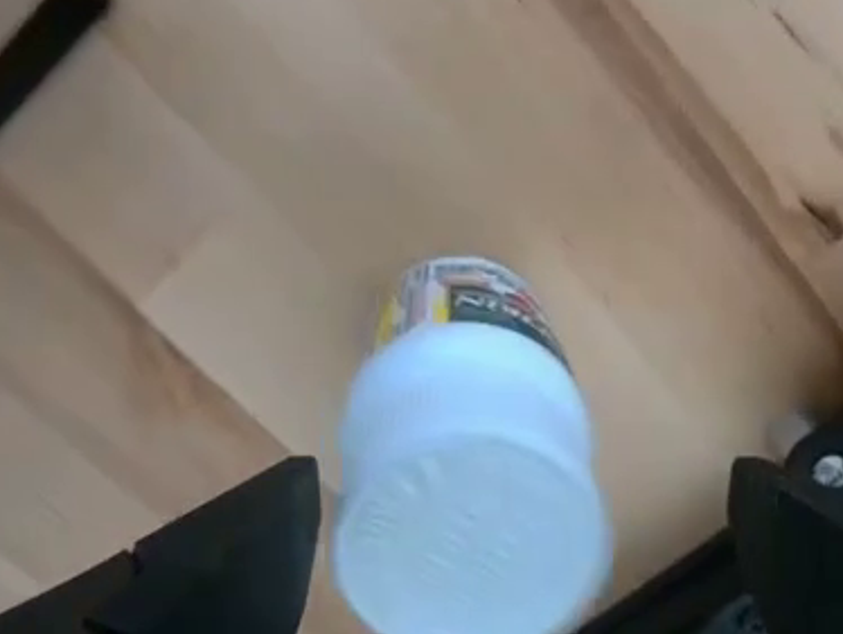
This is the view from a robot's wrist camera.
fingertip distance (the black strip located at (66, 14)) (centimeters): 15.3
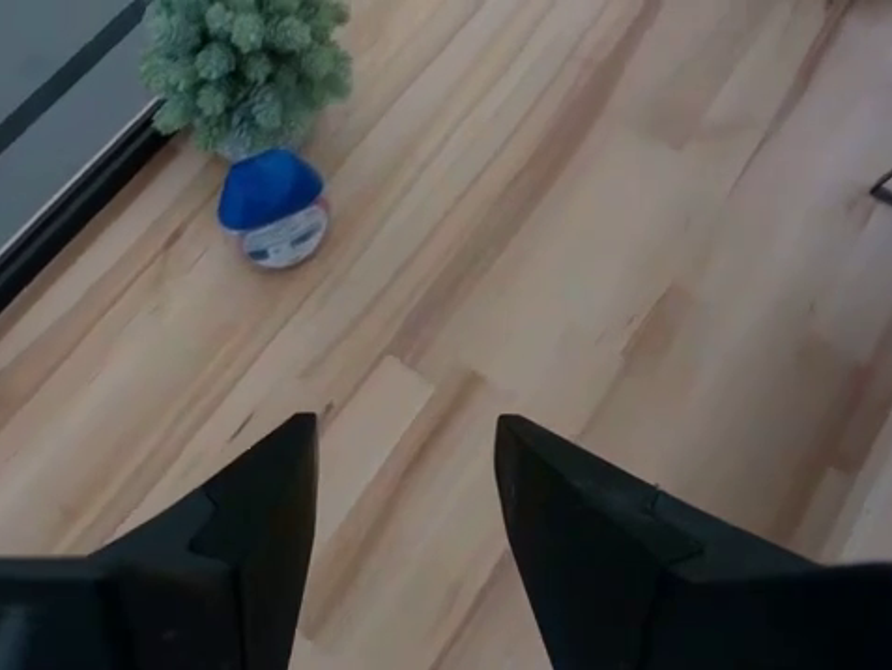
fingertip distance (the green spiky plant ball) (centimeters): 34.8
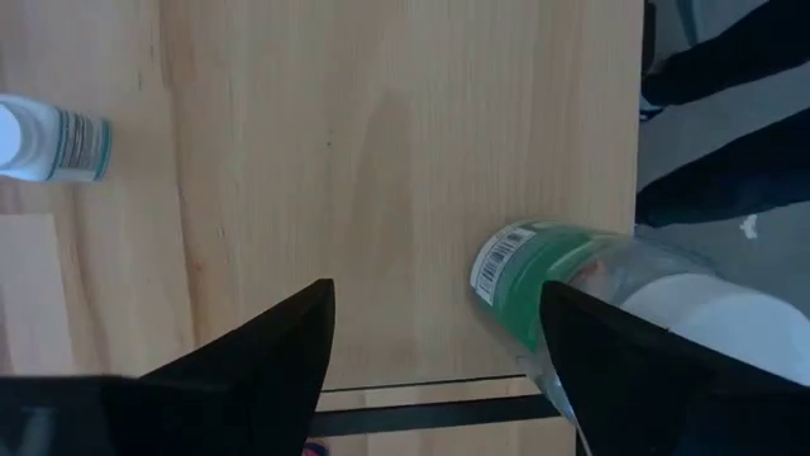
fingertip distance (the white-capped bottle located at (55, 139)) (centimeters): 28.4
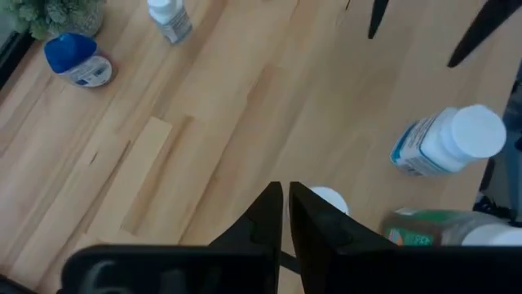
fingertip distance (the white cap located at (474, 131)) (centimeters): 17.8
